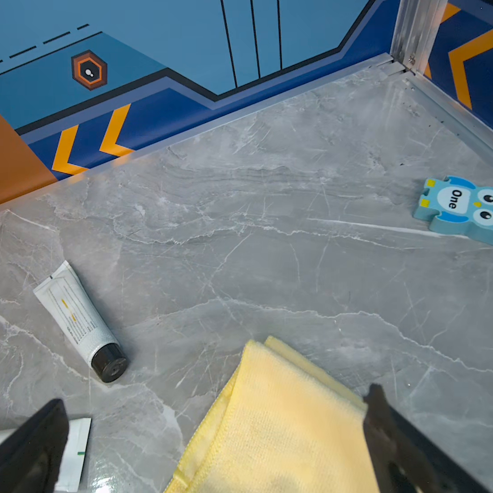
- From the jaws, how far left or right is the yellow cloth at (x=277, y=457)? Measure in cm. A rough figure will do. Count right as positive.
= +4
- From the jaws, how far left or right is the owl at (x=468, y=209)? Measure in cm. A rough figure will do. Count right as positive.
= +23
- would 30 cm of forward travel leave the gripper short of the owl at (x=468, y=209)
True or false?
= False
- Up or down in the image to point at the yellow cloth at (x=277, y=457)?
= down
- if the hand moves 17 cm straight ahead, does it still fall short of the yellow cloth at (x=277, y=457)
True or false?
= False
